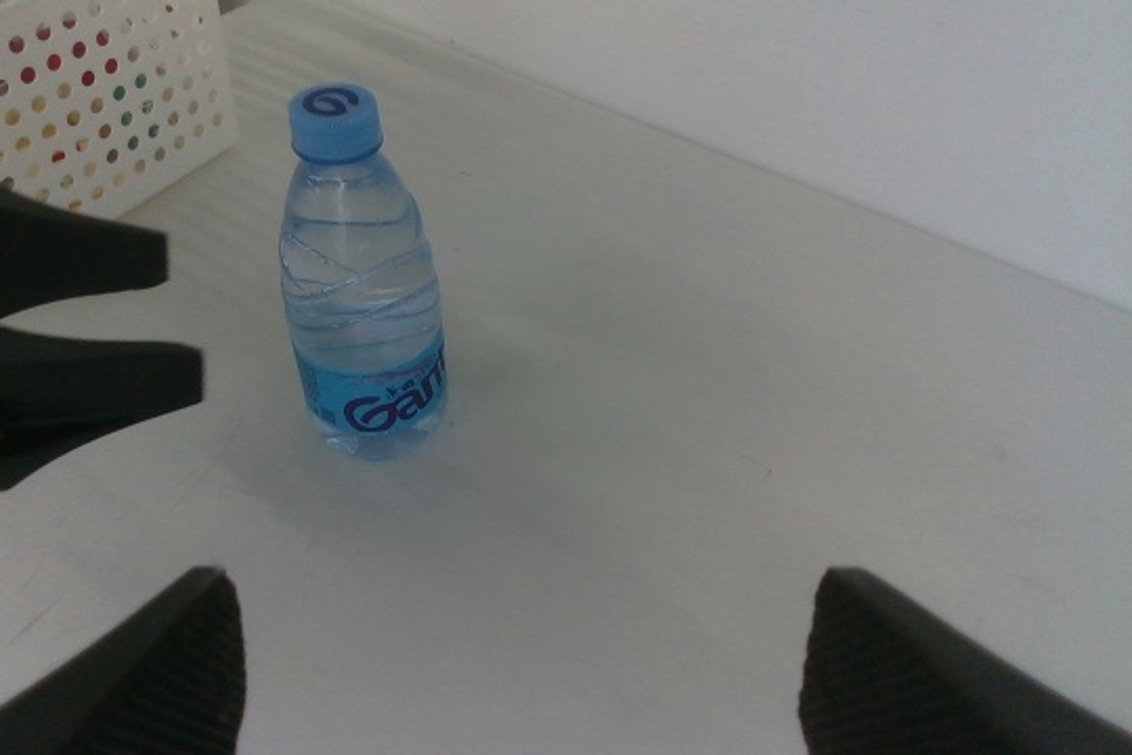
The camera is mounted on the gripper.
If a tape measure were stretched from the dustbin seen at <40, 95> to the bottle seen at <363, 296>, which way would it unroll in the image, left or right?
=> right
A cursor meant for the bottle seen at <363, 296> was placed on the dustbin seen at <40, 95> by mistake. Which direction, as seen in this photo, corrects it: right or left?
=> right
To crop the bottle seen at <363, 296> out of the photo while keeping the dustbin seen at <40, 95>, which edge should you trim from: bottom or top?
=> bottom
